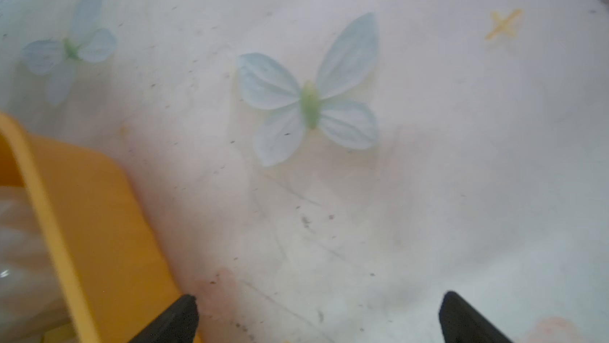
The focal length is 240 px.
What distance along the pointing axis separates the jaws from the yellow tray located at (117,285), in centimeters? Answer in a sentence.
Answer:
In the pointing direction, the distance still to close between the jaws and the yellow tray located at (117,285) is 2.6 centimeters.
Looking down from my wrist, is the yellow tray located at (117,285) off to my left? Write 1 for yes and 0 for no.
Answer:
1
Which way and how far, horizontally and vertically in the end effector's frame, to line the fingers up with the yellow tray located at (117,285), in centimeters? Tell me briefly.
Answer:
You'd move 10.7 centimeters left and 2.4 centimeters down.
